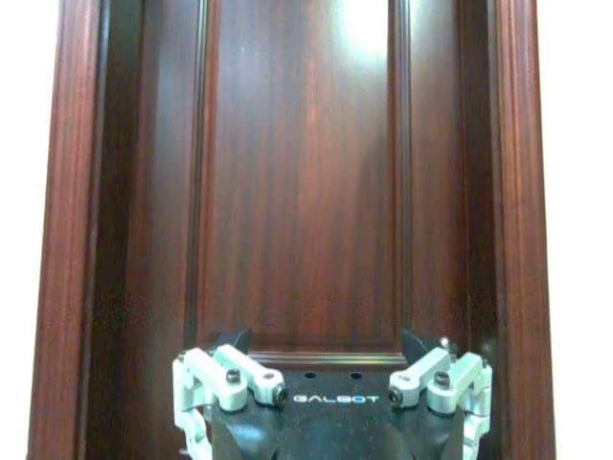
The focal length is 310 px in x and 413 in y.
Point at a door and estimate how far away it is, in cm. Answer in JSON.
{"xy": [297, 192], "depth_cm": 62.2}
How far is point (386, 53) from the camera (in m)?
0.65
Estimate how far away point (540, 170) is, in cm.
51.2
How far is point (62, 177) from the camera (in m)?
0.51
